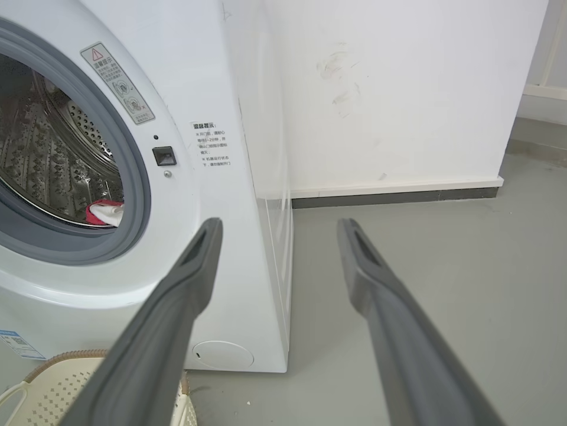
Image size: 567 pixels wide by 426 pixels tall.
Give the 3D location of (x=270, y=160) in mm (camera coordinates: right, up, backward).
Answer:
(-22, 85, -466)

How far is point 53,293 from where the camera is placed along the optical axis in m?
0.477

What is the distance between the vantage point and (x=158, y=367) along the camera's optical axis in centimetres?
6.2

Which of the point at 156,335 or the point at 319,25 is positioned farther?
the point at 319,25

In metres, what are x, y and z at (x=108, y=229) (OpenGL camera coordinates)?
(-0.302, -0.028, -0.491)

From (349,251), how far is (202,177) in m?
0.247

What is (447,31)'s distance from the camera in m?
0.716

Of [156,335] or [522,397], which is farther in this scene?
[522,397]

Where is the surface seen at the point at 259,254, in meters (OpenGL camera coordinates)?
(-0.032, -0.054, -0.381)

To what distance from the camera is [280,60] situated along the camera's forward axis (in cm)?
77.1

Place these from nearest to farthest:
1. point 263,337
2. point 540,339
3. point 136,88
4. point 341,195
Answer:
point 136,88 < point 263,337 < point 540,339 < point 341,195

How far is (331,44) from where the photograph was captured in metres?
0.748

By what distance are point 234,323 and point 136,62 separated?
0.388m

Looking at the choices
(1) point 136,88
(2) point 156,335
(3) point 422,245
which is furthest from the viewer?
(3) point 422,245

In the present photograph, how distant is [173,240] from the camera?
15.74 inches

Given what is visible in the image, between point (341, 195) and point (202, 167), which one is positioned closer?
point (202, 167)

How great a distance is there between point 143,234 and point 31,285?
0.869 ft

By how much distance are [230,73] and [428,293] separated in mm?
678

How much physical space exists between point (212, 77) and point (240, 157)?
0.259 feet

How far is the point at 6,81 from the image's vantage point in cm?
50.8

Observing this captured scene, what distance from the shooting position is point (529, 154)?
116.9cm

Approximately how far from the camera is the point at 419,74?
774 millimetres

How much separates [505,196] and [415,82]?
1.703 ft
